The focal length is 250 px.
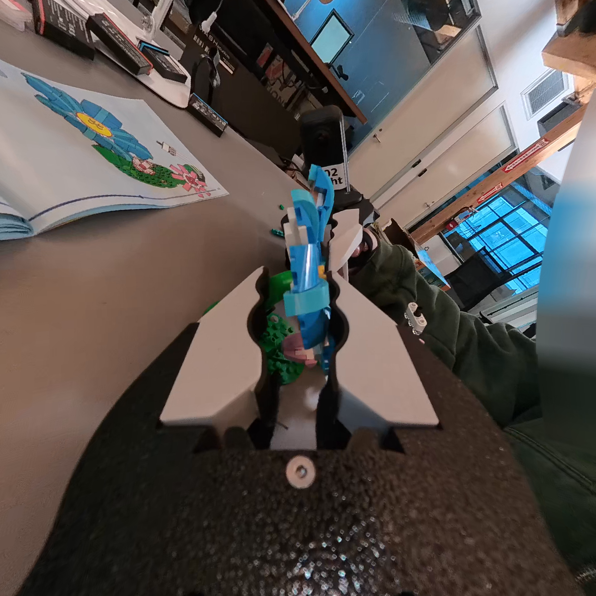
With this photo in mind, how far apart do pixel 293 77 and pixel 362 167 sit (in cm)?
173.3

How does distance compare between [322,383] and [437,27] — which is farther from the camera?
[437,27]

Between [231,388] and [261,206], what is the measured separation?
1.000ft

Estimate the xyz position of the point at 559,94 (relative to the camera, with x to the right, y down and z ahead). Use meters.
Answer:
(3.827, -2.973, 3.659)

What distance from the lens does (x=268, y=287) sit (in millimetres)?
129

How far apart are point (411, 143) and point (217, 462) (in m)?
5.018

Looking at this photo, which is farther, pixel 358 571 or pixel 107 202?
pixel 107 202

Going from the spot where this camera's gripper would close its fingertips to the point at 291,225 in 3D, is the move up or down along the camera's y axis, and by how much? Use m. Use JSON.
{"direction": "up", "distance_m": 0.020}

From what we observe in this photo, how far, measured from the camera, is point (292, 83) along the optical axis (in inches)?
120.71

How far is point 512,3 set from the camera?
9.359 feet

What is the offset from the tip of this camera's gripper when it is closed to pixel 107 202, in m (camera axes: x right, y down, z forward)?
(-0.119, -0.044, 0.003)

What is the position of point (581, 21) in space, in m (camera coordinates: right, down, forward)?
(3.178, -3.102, 2.803)

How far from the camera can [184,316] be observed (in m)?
0.167

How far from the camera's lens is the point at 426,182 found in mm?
4580

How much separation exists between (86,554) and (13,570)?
79mm

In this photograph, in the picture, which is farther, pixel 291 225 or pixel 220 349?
pixel 291 225

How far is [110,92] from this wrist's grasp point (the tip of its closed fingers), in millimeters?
273

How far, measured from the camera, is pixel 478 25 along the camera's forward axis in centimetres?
298.0

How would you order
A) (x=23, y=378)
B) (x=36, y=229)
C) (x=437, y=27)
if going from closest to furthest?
1. (x=23, y=378)
2. (x=36, y=229)
3. (x=437, y=27)

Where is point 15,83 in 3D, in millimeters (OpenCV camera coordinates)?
(-183, -139, 162)

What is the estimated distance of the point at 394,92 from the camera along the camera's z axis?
3.401 m

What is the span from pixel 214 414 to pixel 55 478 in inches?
3.30

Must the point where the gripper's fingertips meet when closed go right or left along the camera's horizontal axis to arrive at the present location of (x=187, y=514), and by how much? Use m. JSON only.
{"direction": "left", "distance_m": 0.020}

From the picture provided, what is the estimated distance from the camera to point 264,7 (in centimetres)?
120.9

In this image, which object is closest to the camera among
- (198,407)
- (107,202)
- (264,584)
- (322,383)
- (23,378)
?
(264,584)

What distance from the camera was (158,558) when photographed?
40mm
